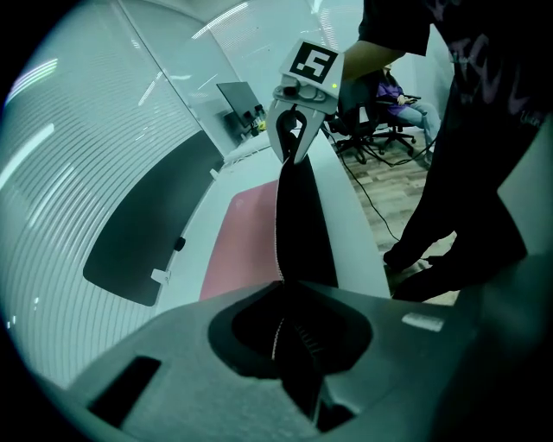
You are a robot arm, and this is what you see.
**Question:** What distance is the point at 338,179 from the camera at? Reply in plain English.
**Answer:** Looking through the camera, the point at 338,179 is about 0.296 m away.

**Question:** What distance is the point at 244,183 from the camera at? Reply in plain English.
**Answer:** Looking through the camera, the point at 244,183 is about 0.476 m away.

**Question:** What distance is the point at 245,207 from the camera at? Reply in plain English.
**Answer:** Looking through the camera, the point at 245,207 is about 0.372 m away.

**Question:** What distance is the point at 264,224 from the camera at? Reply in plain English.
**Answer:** Looking through the camera, the point at 264,224 is about 0.303 m away.

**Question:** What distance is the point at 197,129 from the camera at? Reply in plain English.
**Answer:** Looking through the camera, the point at 197,129 is about 0.579 m away.

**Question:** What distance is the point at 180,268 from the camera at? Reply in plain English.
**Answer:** Looking through the camera, the point at 180,268 is about 0.339 m away.

